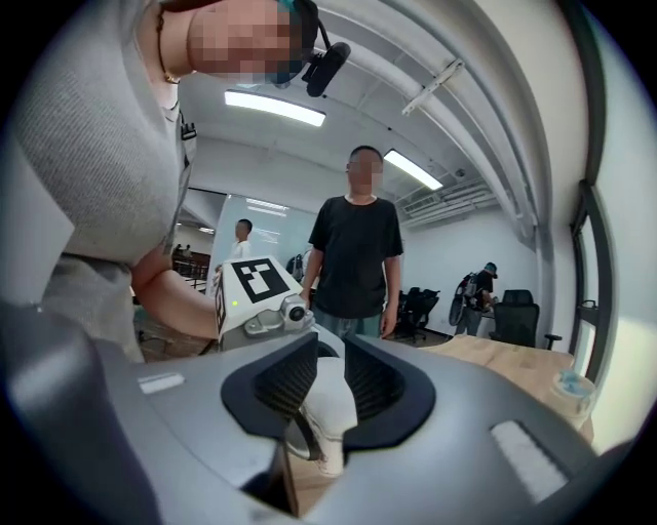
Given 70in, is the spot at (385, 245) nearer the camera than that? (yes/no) Yes
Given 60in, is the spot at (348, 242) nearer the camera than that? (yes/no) Yes
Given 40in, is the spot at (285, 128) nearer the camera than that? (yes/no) No
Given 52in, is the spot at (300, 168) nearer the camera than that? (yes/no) No
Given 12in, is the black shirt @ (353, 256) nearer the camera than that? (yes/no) No
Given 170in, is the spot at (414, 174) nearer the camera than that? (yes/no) Yes
